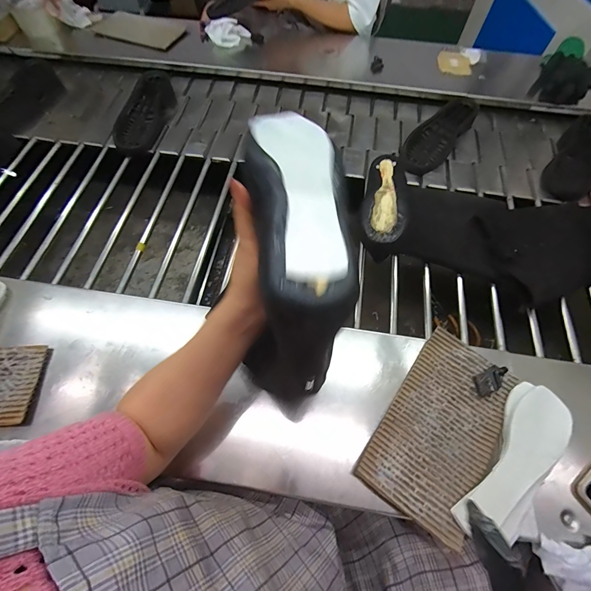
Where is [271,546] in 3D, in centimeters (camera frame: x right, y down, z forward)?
(-2.6, 26.6, 32.8)

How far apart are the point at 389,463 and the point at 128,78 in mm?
1078

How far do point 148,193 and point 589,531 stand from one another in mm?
961

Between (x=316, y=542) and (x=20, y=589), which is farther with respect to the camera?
(x=316, y=542)

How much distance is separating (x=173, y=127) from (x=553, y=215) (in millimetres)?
879

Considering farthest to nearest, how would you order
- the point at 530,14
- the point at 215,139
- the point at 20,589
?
the point at 530,14 > the point at 215,139 > the point at 20,589

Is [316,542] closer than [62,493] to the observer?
No

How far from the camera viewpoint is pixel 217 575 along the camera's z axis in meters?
0.253

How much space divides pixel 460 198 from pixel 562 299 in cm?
28.2

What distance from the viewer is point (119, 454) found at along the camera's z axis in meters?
0.282

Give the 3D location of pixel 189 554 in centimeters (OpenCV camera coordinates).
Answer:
(-8.4, 20.5, 24.6)

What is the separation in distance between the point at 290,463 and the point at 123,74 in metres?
1.143

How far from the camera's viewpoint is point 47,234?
619mm

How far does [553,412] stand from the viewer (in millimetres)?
421

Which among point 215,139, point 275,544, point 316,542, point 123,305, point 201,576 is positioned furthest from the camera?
point 215,139

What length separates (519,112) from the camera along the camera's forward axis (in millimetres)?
835

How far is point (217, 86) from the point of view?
0.853 meters

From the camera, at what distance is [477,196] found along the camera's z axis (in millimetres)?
699

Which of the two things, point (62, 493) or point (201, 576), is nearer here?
point (62, 493)

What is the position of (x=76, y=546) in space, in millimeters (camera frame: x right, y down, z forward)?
(-136, 156, 194)

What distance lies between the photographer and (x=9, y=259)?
0.594 meters

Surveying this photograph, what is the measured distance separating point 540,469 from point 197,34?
48.98 inches

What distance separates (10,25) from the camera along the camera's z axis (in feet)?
2.694
